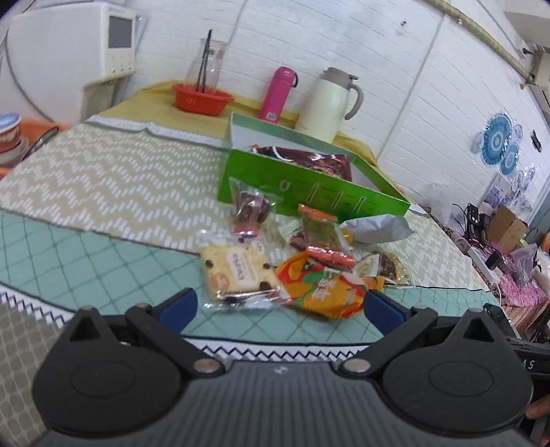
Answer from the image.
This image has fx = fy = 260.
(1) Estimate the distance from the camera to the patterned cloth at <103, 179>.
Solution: 24.7 cm
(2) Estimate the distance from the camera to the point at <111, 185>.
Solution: 24.7 cm
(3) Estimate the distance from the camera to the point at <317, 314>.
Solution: 21.8 cm
